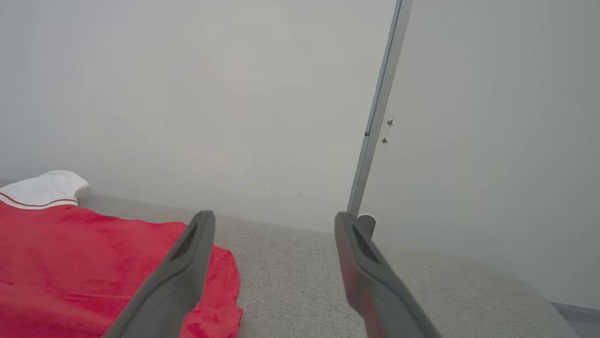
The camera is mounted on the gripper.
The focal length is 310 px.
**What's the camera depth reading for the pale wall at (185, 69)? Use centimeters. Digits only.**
55.2

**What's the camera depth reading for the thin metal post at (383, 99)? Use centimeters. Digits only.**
58.6

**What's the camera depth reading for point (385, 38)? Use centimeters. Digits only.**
53.2

